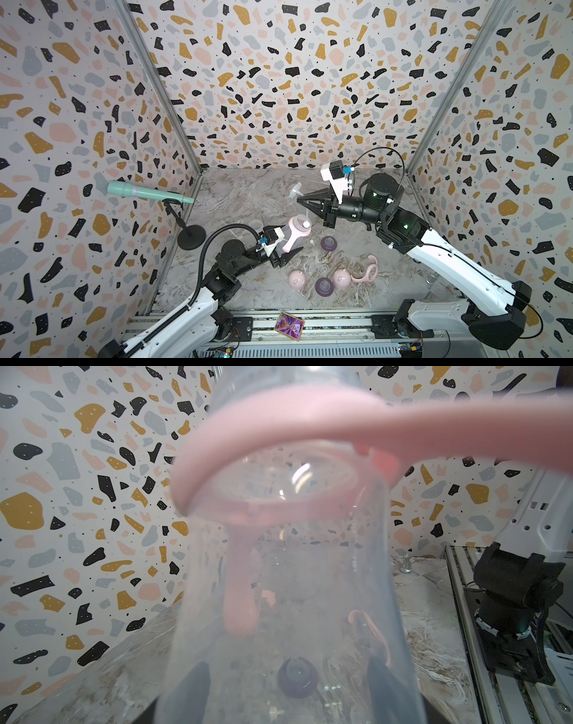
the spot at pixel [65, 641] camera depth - 0.448 metres.
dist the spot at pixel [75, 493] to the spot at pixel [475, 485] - 1.006 metres.
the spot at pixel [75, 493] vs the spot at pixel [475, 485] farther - The spot at pixel [475, 485].
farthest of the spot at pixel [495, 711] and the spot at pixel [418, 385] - The spot at pixel [418, 385].
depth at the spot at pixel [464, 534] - 0.615 metres.
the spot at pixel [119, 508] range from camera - 0.513 metres.
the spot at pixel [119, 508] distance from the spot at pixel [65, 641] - 0.309 metres.
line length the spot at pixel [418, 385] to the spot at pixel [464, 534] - 0.423 metres.
